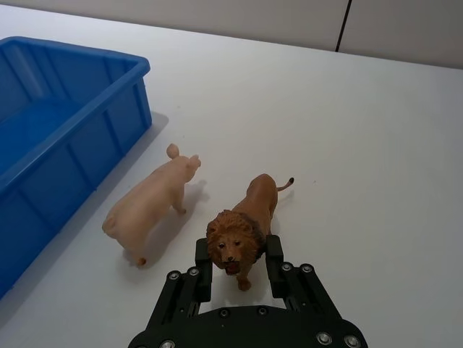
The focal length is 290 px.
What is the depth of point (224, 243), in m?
0.155
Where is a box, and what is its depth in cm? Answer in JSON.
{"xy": [80, 54], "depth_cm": 29.2}
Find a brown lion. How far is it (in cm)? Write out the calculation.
Location: (249, 217)
Edges: (218, 214), (267, 234)
Span in the image = √((267 − 218)² + (234 − 214)²) = 53 px
Real span ≈ 3.1 cm
Distance = focal length × real span / span in the image = 290 × 3.1 / 53 = 17.0 cm
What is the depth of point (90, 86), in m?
0.319
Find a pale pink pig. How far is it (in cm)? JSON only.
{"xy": [147, 206], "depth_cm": 18.9}
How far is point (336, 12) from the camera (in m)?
0.419
